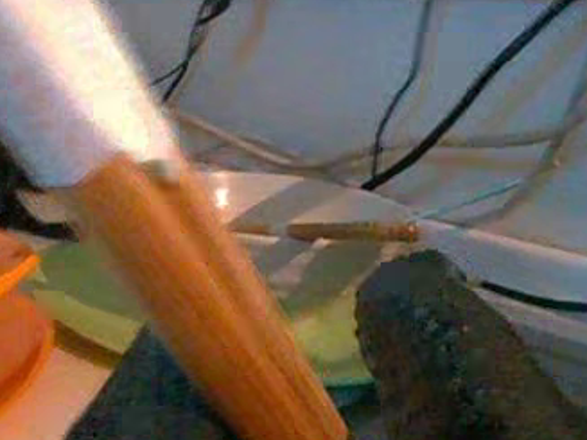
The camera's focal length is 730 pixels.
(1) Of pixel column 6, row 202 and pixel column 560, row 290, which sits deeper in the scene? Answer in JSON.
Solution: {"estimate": "pixel column 6, row 202"}
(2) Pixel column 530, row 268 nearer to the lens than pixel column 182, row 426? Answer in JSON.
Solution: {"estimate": false}
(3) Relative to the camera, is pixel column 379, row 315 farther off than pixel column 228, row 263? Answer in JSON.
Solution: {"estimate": true}
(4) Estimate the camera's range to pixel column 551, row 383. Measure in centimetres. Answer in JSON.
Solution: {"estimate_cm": 7.4}
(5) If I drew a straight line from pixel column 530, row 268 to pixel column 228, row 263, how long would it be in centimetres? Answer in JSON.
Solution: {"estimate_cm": 42.4}
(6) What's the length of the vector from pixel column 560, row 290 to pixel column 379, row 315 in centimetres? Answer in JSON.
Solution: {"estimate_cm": 39.3}
